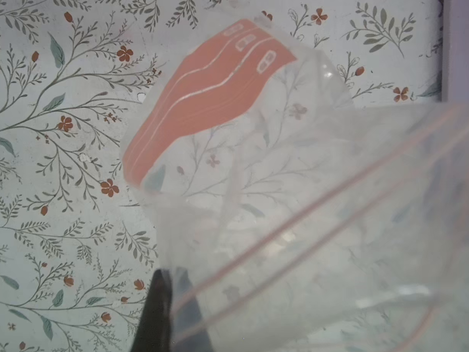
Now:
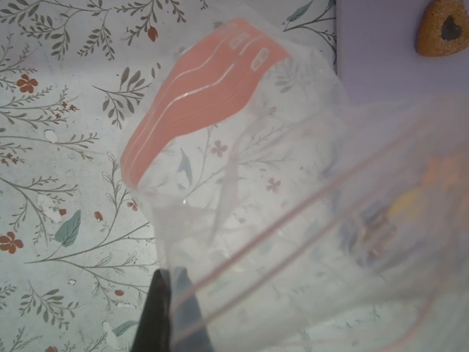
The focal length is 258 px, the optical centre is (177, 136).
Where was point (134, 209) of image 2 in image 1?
[211, 166]
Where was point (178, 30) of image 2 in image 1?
out of view
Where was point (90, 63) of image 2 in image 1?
[176, 32]
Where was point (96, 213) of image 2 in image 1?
[178, 168]
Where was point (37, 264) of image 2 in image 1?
[129, 208]
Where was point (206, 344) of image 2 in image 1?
on the gripper
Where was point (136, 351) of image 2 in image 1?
on the gripper
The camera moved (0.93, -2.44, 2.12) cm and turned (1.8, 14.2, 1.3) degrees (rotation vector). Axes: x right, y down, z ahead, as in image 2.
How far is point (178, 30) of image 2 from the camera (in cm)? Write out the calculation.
Match in image 1: out of view, so can't triangulate
Depth by eye ≈ 20.9 cm
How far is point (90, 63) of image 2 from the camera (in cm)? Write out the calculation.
Match in image 1: (176, 32)
Lens distortion: small, but non-square pixels can throw off triangulation
Depth by eye ≈ 20.6 cm
